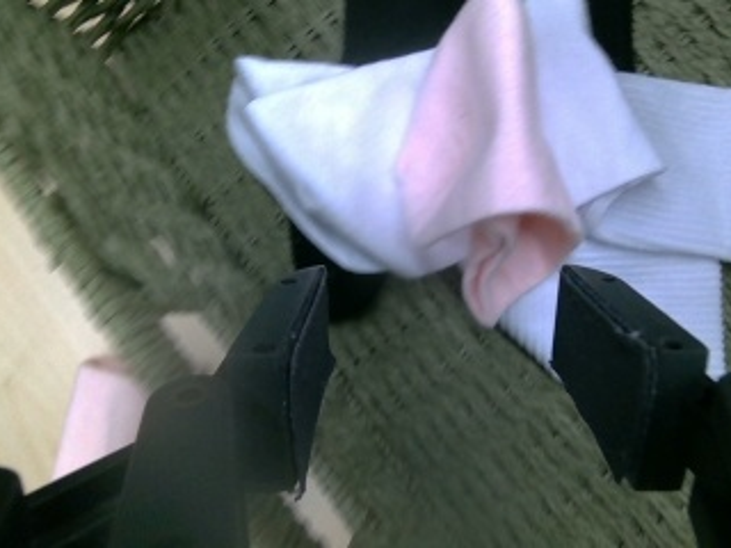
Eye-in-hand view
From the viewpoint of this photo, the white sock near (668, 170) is 7.3 in away.
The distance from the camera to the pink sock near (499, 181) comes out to 5.1 in.
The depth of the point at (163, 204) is 7.2 in.
